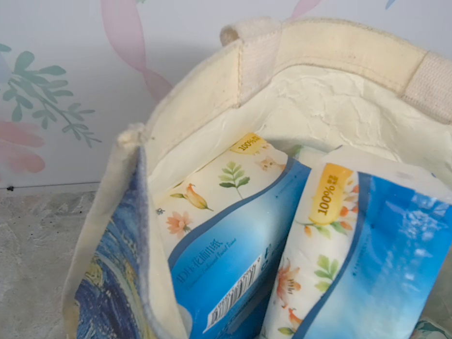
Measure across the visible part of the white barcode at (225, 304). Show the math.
Real size ≈ 4.4 cm
Edge pixels: (204, 330), (259, 266)
Apparent size = √((259 - 204)² + (330 - 266)²) = 84 px
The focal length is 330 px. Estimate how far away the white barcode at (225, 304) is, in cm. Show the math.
Distance from the camera = focal length · real size / apparent size = 330 · 4.4 / 84 = 17.3 cm
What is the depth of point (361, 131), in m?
0.246
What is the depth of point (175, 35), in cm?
33.7
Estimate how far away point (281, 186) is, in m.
0.203
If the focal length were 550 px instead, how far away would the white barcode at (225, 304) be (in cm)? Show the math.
Distance from the camera = focal length · real size / apparent size = 550 · 4.4 / 84 = 28.8 cm
